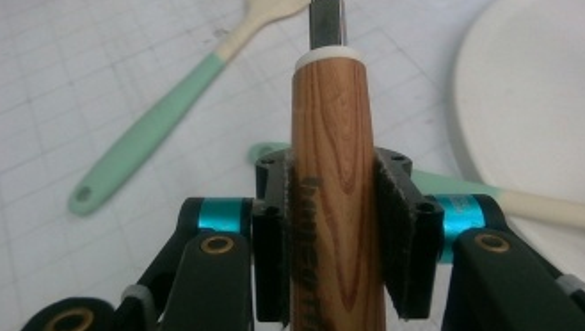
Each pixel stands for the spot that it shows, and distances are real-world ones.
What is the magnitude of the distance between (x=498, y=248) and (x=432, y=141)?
0.12 metres

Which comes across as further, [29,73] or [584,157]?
[29,73]

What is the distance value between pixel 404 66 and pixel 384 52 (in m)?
0.01

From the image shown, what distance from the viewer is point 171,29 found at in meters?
0.23

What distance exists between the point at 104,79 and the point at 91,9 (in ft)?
0.21

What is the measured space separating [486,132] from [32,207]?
21.0 centimetres

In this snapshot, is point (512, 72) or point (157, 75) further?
point (157, 75)

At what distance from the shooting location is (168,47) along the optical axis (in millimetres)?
223

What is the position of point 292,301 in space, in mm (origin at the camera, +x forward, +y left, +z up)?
(83, 0, -29)

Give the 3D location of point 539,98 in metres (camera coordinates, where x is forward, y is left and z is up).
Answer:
(0.176, -0.113, 0.030)

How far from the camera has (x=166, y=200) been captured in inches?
6.95

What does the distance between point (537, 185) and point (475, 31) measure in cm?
8.9

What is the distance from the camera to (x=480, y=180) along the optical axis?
0.16 meters

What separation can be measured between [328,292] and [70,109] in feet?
0.62

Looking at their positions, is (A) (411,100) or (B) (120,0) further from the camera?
(B) (120,0)

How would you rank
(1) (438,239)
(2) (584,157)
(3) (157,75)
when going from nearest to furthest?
(1) (438,239)
(2) (584,157)
(3) (157,75)

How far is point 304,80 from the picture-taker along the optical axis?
0.09 meters

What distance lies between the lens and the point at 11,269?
0.17 meters

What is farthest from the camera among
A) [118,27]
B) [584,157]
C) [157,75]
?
[118,27]

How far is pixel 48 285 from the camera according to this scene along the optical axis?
16.2 centimetres

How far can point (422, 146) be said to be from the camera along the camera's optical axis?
18.1 centimetres

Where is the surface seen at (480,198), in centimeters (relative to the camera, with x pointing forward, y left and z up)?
(7.9, -3.8, -0.7)

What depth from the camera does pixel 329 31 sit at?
0.317 feet
